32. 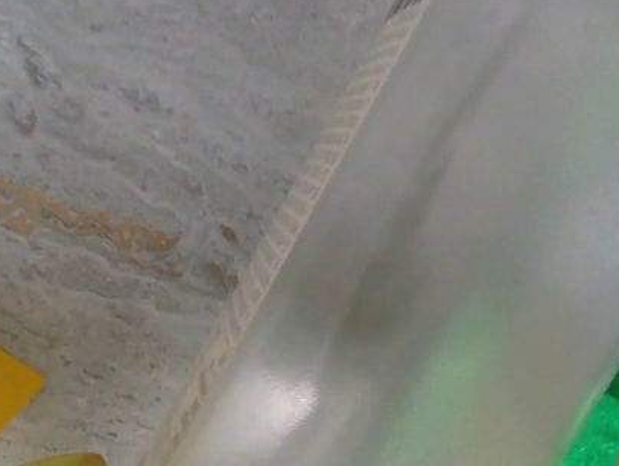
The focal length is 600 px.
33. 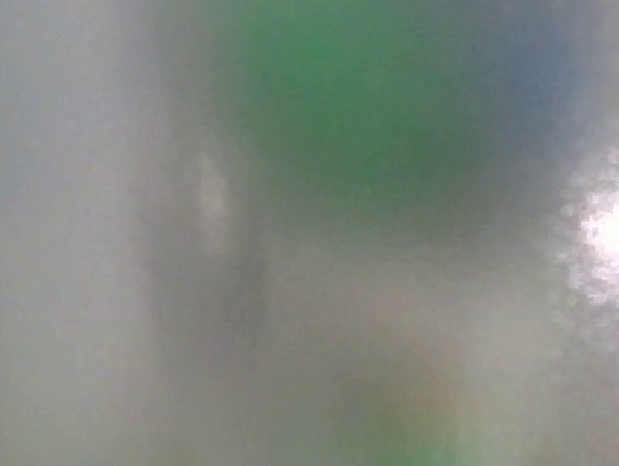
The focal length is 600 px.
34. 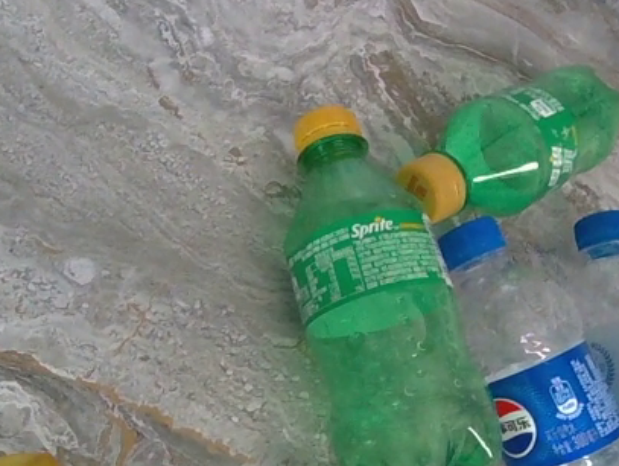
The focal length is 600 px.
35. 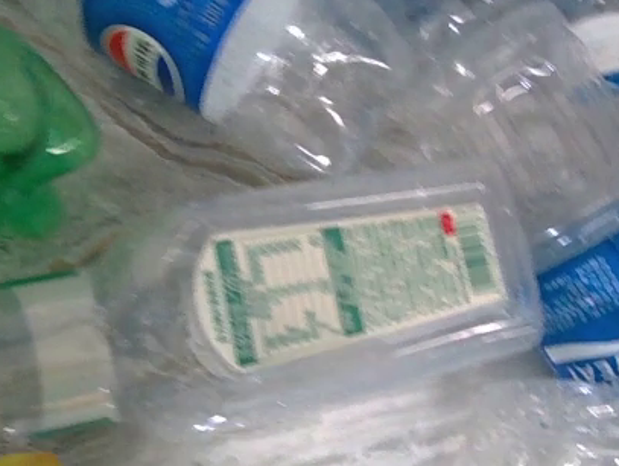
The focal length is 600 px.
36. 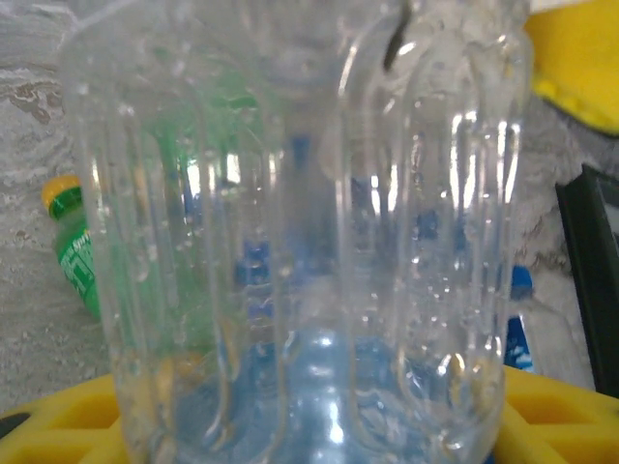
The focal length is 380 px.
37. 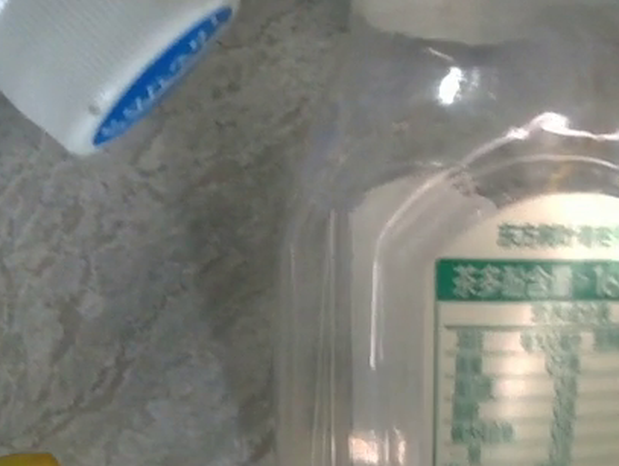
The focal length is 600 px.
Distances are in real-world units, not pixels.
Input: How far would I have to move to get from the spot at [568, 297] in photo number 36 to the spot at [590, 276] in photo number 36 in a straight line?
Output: 1.3 inches
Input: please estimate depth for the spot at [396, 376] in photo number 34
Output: 8.0 inches
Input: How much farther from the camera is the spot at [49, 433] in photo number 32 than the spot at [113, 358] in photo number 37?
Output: 0.8 inches
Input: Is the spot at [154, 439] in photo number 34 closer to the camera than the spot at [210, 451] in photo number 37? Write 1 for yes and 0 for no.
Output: 0
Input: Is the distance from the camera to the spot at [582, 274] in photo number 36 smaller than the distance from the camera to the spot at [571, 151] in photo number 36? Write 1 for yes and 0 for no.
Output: 1
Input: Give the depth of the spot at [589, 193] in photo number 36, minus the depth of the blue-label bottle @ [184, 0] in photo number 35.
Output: 10.9 inches
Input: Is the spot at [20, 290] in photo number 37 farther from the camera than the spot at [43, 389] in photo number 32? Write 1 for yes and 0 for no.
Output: 0
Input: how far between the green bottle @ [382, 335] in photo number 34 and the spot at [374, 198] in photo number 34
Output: 2.1 inches
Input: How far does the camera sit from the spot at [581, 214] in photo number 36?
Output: 17.2 inches
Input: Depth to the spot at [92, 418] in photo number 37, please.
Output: 4.4 inches
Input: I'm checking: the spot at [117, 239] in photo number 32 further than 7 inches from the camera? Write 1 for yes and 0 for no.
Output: 0
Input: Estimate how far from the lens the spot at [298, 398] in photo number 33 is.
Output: 7.3 inches
